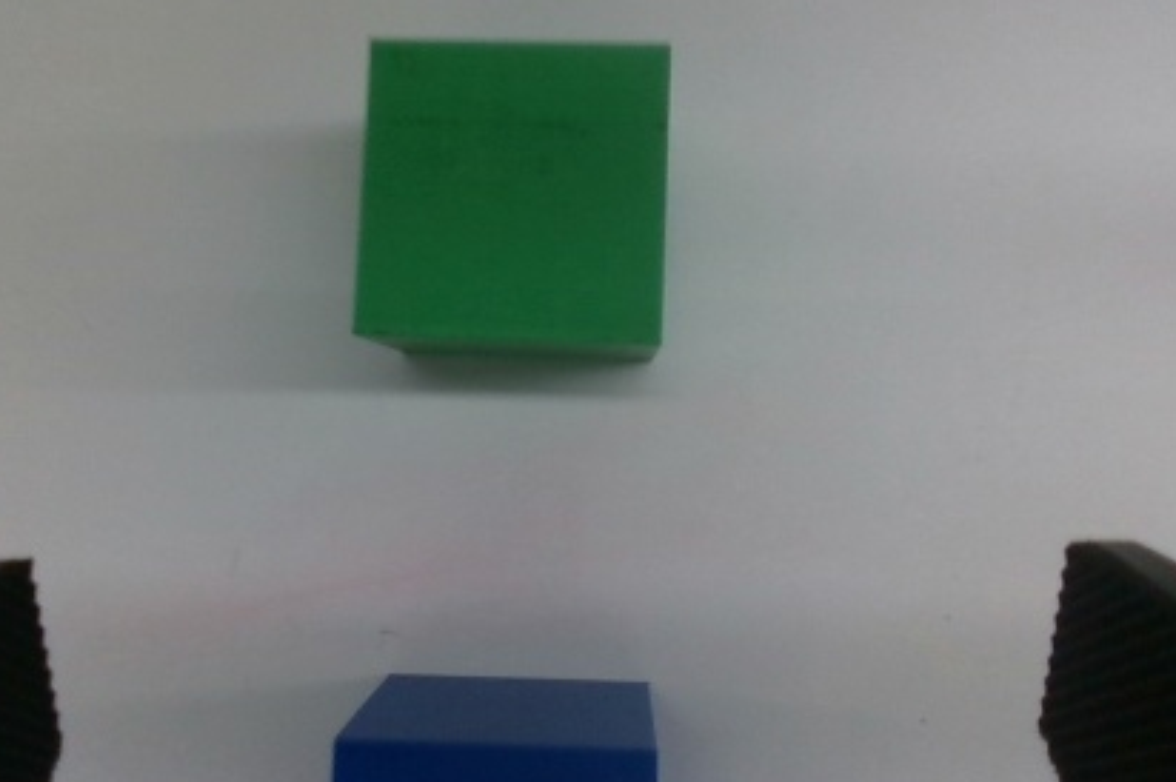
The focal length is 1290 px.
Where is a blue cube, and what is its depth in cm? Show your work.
Location: (495, 746)
Edge pixels: (335, 743), (655, 743)
Size in the image = 655 - 335 = 320 px
Actual size: about 4.8 cm
Depth = focal length * actual size / size in the image = 1290 * 4.8 / 320 = 19.4 cm
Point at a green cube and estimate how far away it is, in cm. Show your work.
Location: (518, 201)
Edge pixels: (507, 354), (518, 40)
Size in the image = sqrt((518 - 507)^2 + (354 - 40)^2) = 314 px
Actual size: about 5.0 cm
Depth = focal length * actual size / size in the image = 1290 * 5.0 / 314 = 20.5 cm
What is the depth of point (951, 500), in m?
0.24
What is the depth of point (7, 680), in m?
0.11
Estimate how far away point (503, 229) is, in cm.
20.0
